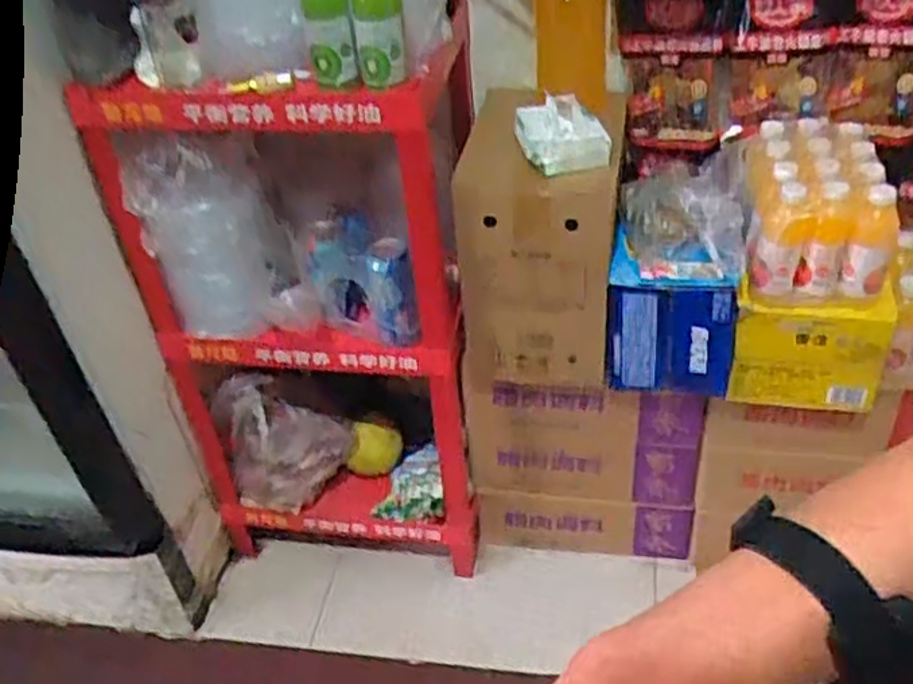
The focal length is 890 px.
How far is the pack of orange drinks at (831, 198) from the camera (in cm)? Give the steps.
Endpoints: (818, 118), (818, 299)
True size ≈ 24.3 cm
Size in pixels = 299 - 118 = 181 px
Distance = focal length · true size / size in pixels = 890 · 24.3 / 181 = 119.5 cm
